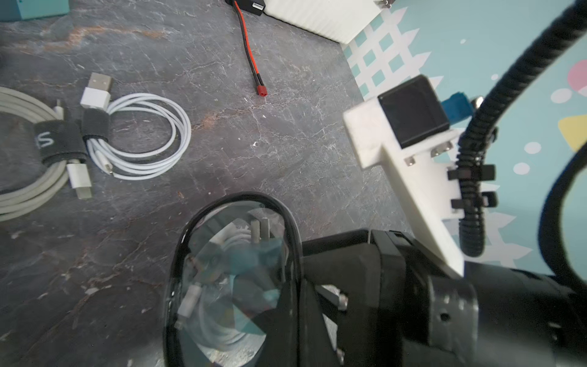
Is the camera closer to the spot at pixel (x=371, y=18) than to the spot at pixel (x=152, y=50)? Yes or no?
No.
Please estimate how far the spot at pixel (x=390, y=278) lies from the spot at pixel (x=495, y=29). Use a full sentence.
The actual distance between the spot at pixel (x=390, y=278) and the spot at pixel (x=495, y=29) is close to 54.8 cm.
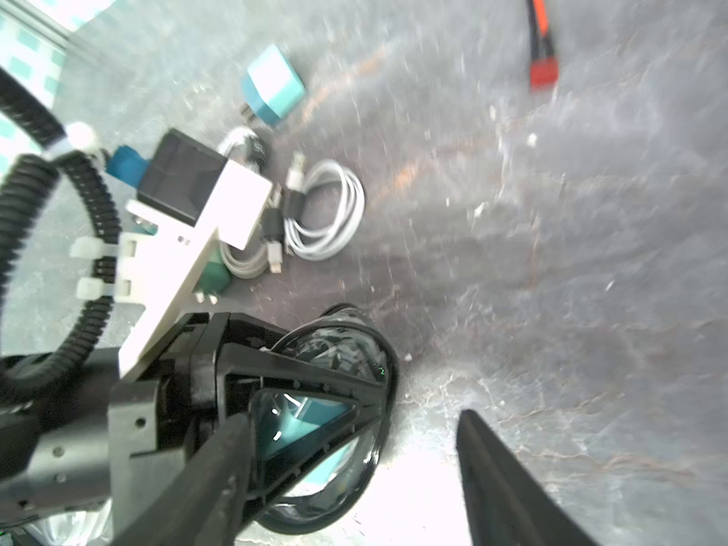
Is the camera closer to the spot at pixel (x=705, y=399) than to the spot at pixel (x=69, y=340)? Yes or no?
No.
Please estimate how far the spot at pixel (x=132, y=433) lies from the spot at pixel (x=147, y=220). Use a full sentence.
The actual distance between the spot at pixel (x=132, y=433) and the spot at pixel (x=147, y=220) is close to 7.3 cm.
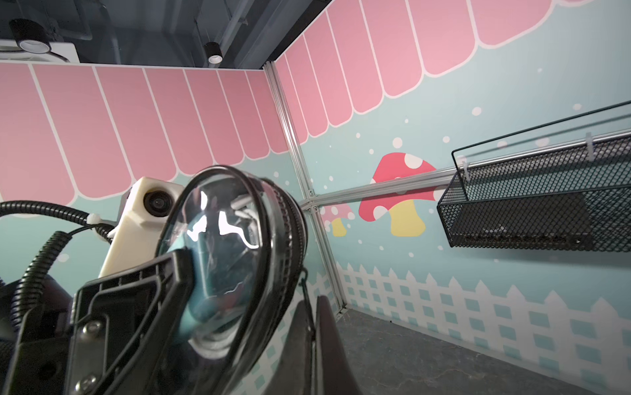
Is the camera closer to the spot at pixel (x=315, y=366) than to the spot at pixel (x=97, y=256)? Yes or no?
Yes.
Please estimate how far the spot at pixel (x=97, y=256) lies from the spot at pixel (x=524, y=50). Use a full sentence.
The actual distance between the spot at pixel (x=97, y=256) and the spot at pixel (x=524, y=50) is close to 95.7 cm.
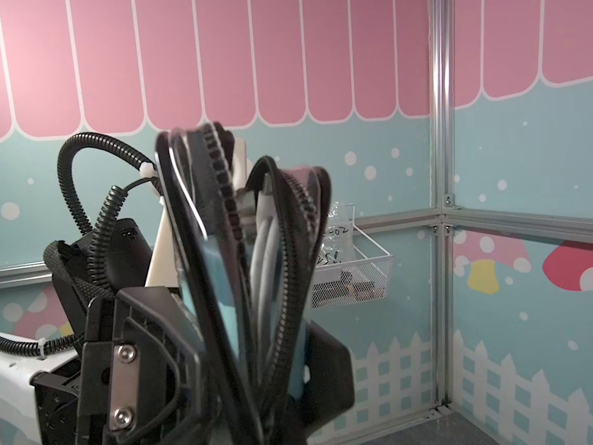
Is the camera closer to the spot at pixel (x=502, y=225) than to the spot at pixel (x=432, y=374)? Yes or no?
Yes.
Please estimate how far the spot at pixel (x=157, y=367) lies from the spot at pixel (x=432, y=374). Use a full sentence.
The actual distance between the spot at pixel (x=157, y=367) and the spot at pixel (x=432, y=374) is close to 92.9 cm.
